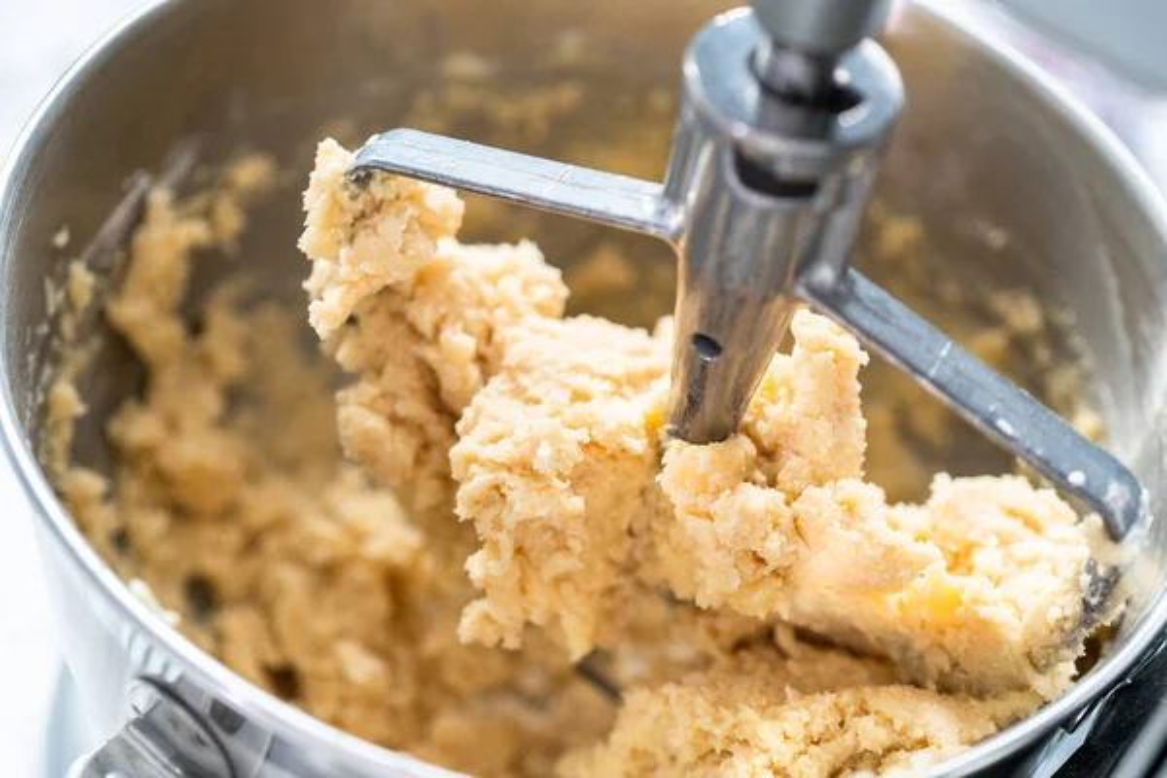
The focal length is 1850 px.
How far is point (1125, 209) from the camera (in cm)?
31.3
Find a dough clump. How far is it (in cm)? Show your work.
Location: (681, 504)
Edge pixels: (308, 282), (1037, 703)
Apparent span = √((1037 − 308)² + (703 − 282)²) = 842 px
Real span ≈ 13.3 cm
Distance from the camera = focal length × real span / apparent span = 1850 × 13.3 / 842 = 29.2 cm
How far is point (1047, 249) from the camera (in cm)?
34.5
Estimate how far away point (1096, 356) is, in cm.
33.3
